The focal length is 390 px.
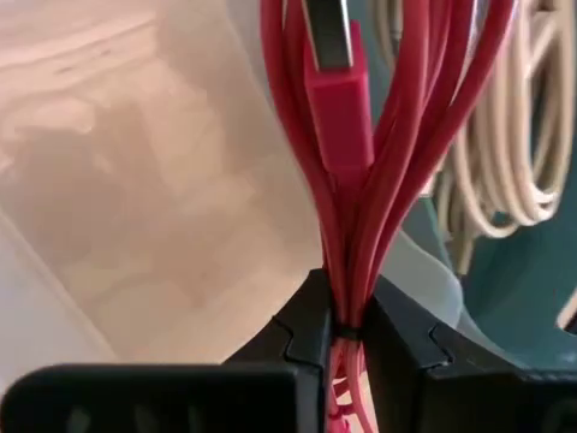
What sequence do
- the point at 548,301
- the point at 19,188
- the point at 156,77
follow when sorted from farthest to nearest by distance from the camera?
the point at 548,301 → the point at 156,77 → the point at 19,188

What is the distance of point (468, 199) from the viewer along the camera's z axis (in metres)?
0.180

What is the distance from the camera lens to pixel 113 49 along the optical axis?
0.162 meters

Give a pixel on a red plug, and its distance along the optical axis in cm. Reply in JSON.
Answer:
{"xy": [332, 98], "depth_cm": 6.1}

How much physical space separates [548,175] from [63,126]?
10.08 inches

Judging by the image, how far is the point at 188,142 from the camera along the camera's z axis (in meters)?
0.182

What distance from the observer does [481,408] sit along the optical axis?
0.041 m

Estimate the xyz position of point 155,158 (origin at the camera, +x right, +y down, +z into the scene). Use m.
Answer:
(-0.059, -0.026, 0.175)

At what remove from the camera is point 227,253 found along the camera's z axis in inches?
7.81

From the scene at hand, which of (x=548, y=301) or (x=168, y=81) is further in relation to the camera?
(x=548, y=301)

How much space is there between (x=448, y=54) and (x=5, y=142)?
15.4 centimetres

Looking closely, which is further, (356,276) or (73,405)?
(356,276)

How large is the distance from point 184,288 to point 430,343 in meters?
0.145

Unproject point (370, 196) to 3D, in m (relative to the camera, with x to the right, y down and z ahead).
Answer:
(0.016, -0.004, 0.075)

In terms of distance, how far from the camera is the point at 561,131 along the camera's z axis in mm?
223

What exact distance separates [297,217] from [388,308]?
0.466ft

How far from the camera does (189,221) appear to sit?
0.186 meters

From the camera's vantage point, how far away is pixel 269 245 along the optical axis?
21.1 centimetres
